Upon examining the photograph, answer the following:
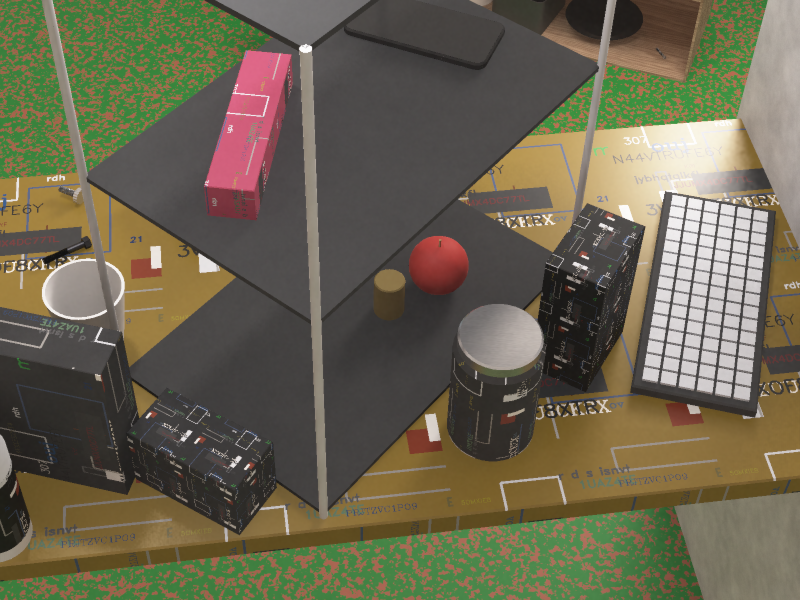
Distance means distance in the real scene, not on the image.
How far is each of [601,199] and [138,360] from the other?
57.5 cm

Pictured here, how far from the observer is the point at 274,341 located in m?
1.51

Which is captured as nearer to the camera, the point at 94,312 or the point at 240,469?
the point at 240,469

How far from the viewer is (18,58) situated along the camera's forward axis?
9.518 feet

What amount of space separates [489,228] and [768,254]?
317 millimetres

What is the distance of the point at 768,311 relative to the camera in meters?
1.55

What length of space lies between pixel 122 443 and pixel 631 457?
0.51m

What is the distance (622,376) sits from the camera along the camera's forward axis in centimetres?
149.1

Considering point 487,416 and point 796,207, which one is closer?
point 487,416

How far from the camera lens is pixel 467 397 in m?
1.35

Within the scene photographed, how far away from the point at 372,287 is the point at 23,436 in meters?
0.42

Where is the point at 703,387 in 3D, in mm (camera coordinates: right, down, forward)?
(315, 91, 1462)

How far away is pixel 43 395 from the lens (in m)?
1.28

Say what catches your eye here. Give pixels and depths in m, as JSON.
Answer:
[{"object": "phone", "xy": [429, 31], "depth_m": 1.393}, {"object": "bolt", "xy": [68, 250], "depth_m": 1.582}]

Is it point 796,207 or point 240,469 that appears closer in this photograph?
point 240,469

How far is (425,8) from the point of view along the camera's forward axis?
1.42 meters

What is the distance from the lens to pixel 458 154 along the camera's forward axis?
1.29 meters

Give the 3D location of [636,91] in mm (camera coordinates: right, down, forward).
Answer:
(483, -426, 2872)
